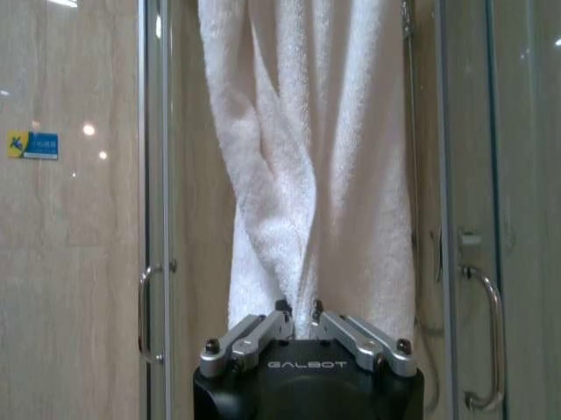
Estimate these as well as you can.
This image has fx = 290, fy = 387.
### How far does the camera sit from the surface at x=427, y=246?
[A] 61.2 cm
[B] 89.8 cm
B

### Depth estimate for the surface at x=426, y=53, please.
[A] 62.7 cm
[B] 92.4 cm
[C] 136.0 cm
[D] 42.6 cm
B

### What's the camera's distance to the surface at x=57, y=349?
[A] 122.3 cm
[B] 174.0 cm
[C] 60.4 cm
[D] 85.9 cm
D

